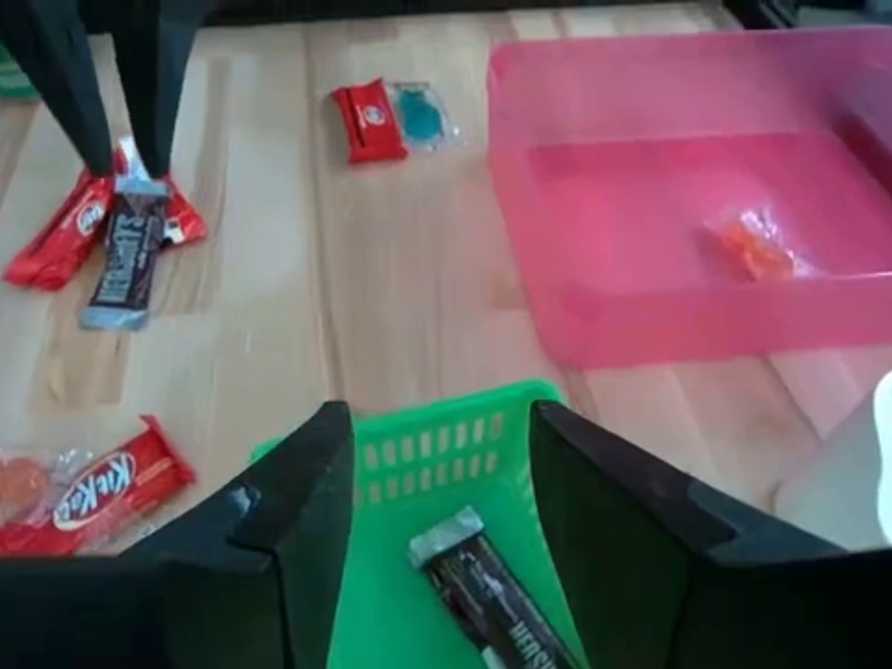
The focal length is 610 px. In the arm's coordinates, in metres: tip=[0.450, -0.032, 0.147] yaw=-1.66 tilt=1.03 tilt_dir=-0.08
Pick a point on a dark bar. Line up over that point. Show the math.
Dark bar: pixel (480, 580)
Where the gripper would land: (429, 628)
Offset right in the picture ≈ 0.020 m
Offset up in the picture ≈ 0.015 m
Picture right, in the arm's axes = (cos(yaw), sin(yaw)) = (cos(-1.66), sin(-1.66)) = (-0.089, -0.996)
Picture up, in the arm's axes = (-sin(yaw), cos(yaw)) = (0.996, -0.089)
Move = offset right * picture right + offset up * picture up = 0.020 * (-0.089, -0.996) + 0.015 * (0.996, -0.089) = (0.013, -0.021) m
New position = tip + move = (0.450, -0.032) + (0.013, -0.021) = (0.463, -0.053) m
Distance to move = sqrt(0.013^2 + (-0.021)^2) = 0.025 m
Lined up to begin with (within 0.02 m)? 0.025 >= 0.02, so no
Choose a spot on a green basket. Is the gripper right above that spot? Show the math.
Green basket: pixel (406, 461)
Where the gripper would land: (429, 628)
Offset right in the picture ≈ -0.009 m
Offset up in the picture ≈ 0.051 m
Picture right, in the arm's axes = (cos(yaw), sin(yaw)) = (cos(-1.66), sin(-1.66)) = (-0.089, -0.996)
Picture up, in the arm's axes = (-sin(yaw), cos(yaw)) = (0.996, -0.089)
Move = offset right * picture right + offset up * picture up = -0.009 * (-0.089, -0.996) + 0.051 * (0.996, -0.089) = (0.052, 0.004) m
New position = tip + move = (0.450, -0.032) + (0.052, 0.004) = (0.502, -0.028) m
Distance to move = sqrt(0.052^2 + 0.004^2) = 0.052 m
Lined up (within 0.02 m)? 0.052 >= 0.02, so no
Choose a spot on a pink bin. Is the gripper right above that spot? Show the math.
Pink bin: pixel (699, 207)
Where the gripper would land: (429, 628)
Offset right in the picture ≈ 0.167 m
Offset up in the picture ≈ 0.230 m
Picture right, in the arm's axes = (cos(yaw), sin(yaw)) = (cos(-1.66), sin(-1.66)) = (-0.089, -0.996)
Picture up, in the arm's axes = (-sin(yaw), cos(yaw)) = (0.996, -0.089)
Move = offset right * picture right + offset up * picture up = 0.167 * (-0.089, -0.996) + 0.230 * (0.996, -0.089) = (0.214, -0.187) m
New position = tip + move = (0.450, -0.032) + (0.214, -0.187) = (0.664, -0.219) m
Distance to move = sqrt(0.214^2 + (-0.187)^2) = 0.284 m
Lined up (within 0.02 m)? 0.284 >= 0.02, so no
